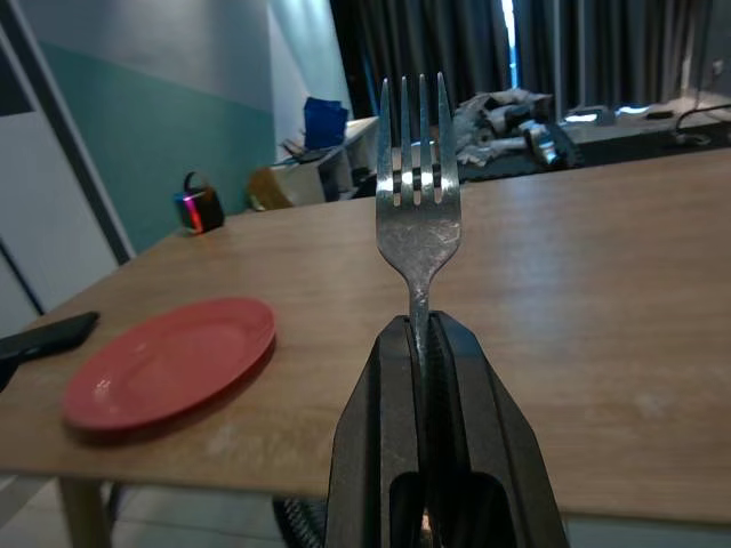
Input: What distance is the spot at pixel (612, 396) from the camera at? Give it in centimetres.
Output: 31.3 cm, roughly.
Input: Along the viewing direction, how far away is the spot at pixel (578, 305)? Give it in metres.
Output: 0.421 m from the camera.
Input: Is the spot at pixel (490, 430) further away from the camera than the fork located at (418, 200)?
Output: No
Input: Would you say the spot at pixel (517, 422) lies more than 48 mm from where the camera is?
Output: Yes
